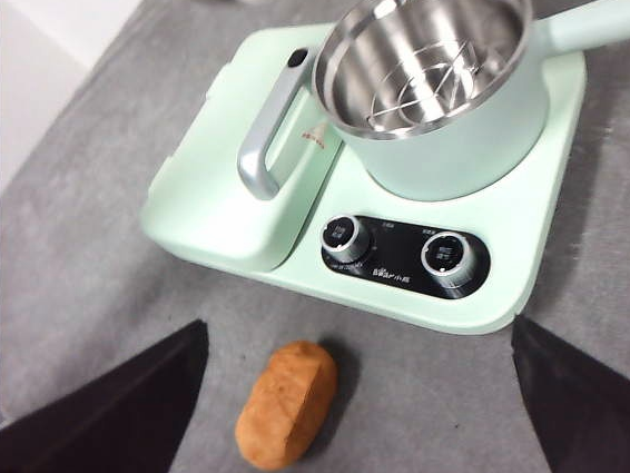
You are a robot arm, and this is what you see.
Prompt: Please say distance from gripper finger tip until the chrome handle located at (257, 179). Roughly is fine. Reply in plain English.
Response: The Euclidean distance from the gripper fingertips to the chrome handle located at (257, 179) is 28 centimetres.

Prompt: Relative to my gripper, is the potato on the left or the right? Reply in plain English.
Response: To reach the potato, the hand has to go left.

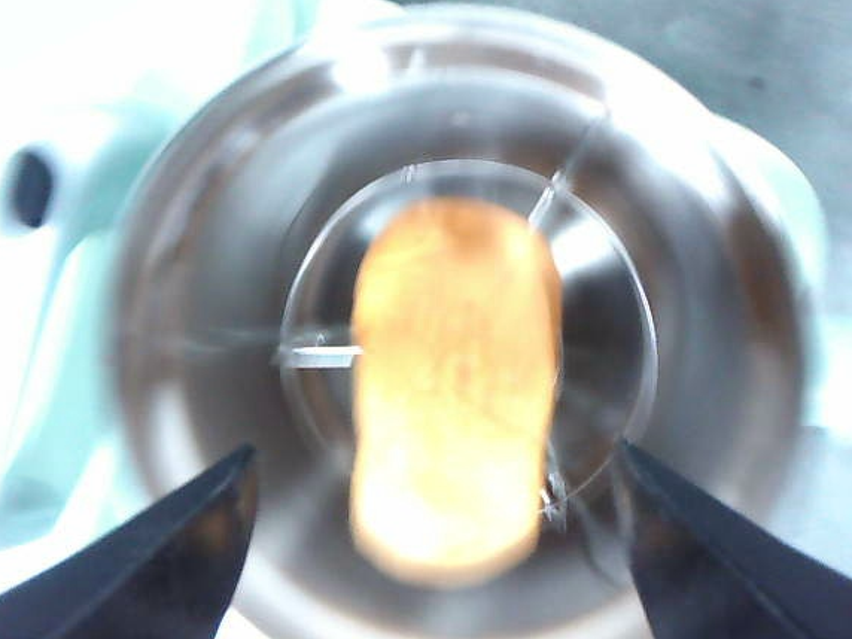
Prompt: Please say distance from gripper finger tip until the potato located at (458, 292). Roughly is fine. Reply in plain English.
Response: The Euclidean distance from the gripper fingertips to the potato is 5 centimetres.

